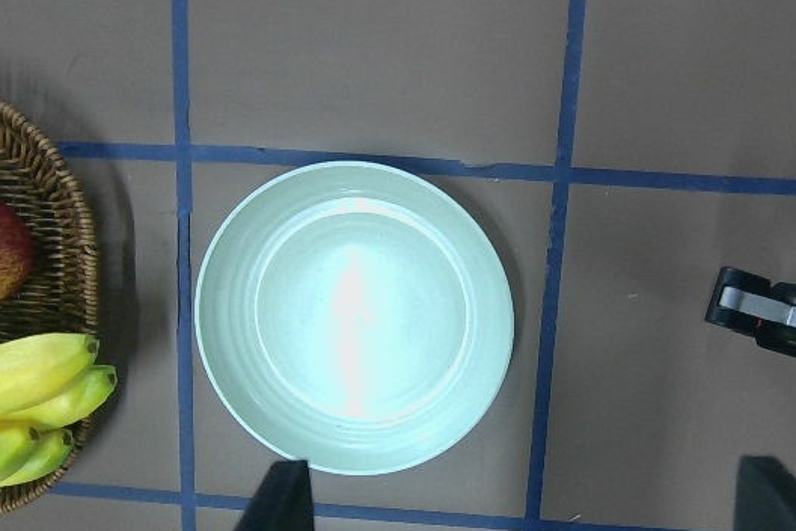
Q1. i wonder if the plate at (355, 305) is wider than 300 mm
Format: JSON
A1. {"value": false}

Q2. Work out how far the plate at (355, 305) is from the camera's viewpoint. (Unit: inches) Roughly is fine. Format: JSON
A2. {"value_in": 18}

